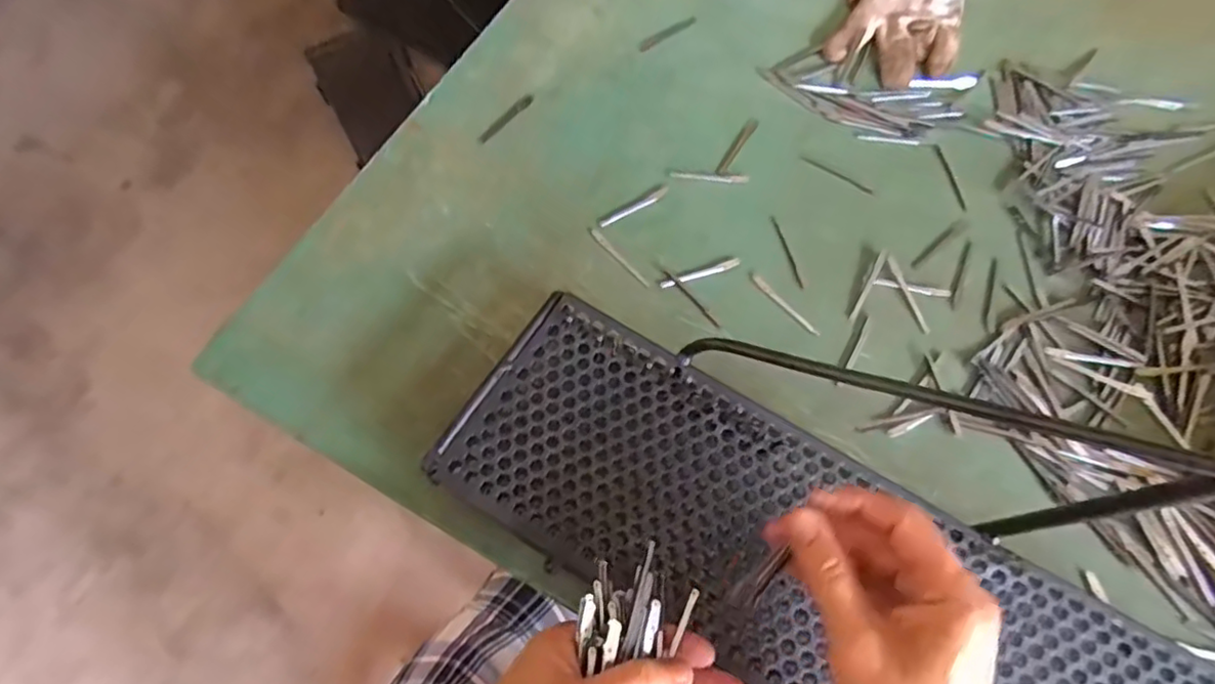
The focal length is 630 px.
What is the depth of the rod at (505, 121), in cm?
55.8
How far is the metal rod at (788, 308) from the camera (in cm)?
49.1
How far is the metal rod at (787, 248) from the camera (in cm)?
51.3
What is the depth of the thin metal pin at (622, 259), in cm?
50.4
